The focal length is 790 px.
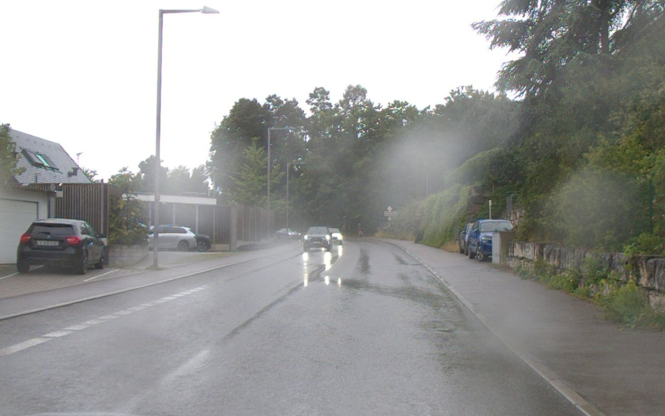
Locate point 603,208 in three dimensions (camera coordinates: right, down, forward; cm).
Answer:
(553, 1, 1594)

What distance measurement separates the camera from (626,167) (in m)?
15.3

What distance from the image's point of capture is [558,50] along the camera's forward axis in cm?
2650

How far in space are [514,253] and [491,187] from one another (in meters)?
19.7

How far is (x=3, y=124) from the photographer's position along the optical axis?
2358 centimetres

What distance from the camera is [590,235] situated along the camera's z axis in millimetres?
17729

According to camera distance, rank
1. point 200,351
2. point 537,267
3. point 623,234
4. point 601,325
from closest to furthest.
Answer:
point 200,351
point 601,325
point 623,234
point 537,267

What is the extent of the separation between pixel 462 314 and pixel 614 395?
7275mm

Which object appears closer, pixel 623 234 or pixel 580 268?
pixel 623 234

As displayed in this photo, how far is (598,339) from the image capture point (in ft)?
34.5

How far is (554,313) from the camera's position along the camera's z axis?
13.7 meters

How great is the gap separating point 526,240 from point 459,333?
15.3 m

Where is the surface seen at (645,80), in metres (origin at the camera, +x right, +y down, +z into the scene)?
(8.38, -3.27, 20.96)

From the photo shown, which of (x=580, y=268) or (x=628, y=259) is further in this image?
(x=580, y=268)

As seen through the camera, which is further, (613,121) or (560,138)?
(560,138)

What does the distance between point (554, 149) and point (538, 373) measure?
18.4 metres

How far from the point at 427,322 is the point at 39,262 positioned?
12.6 metres

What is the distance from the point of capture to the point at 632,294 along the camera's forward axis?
1272cm

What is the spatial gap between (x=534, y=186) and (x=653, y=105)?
9140 mm

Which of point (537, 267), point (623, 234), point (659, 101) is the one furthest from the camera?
point (537, 267)

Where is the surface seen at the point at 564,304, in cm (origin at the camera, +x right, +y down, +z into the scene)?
(448, 178, 1505)

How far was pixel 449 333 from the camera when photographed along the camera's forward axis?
1185 cm

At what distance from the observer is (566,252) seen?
18.8m
